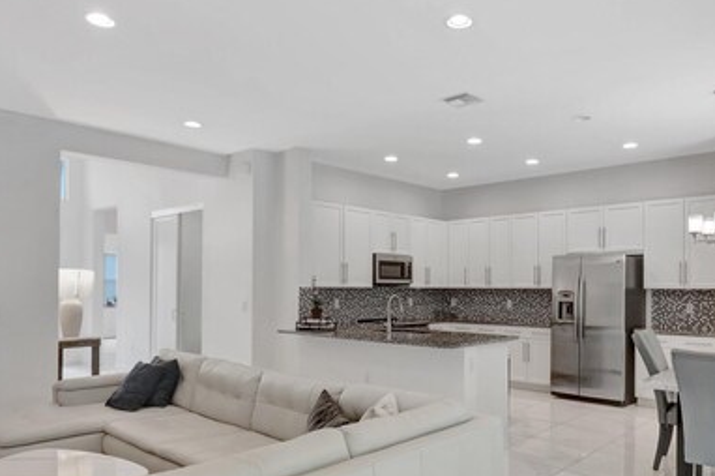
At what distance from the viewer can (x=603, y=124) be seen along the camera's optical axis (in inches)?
196

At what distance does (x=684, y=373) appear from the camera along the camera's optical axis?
2.82 metres

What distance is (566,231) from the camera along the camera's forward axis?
6.77 m

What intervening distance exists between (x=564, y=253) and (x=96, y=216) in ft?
25.9

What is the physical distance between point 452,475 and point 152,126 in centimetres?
455

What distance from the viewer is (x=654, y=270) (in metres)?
5.91

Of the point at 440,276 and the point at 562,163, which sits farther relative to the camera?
the point at 440,276

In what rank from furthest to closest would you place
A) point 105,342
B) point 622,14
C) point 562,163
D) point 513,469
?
point 105,342 → point 562,163 → point 513,469 → point 622,14

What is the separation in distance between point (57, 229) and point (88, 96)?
56.5 inches

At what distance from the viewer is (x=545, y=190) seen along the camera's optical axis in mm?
7208

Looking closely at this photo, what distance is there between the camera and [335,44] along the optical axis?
3657 millimetres

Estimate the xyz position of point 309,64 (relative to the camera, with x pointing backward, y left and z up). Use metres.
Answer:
(-4.01, 0.29, 1.15)

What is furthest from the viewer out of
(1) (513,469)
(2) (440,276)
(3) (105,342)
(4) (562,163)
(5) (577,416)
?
(3) (105,342)

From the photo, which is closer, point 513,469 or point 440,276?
point 513,469

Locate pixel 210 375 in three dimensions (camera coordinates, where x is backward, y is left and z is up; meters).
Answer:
(-3.98, 1.00, -0.97)

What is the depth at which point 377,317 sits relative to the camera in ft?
24.6

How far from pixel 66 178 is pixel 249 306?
19.1 feet

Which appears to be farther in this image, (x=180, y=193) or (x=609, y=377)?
(x=180, y=193)

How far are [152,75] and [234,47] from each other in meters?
0.88

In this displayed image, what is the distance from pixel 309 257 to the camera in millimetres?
6390

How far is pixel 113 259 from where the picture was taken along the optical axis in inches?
459

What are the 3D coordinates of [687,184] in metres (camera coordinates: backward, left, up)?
(-5.92, -3.67, 0.59)

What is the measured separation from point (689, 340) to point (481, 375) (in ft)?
8.64
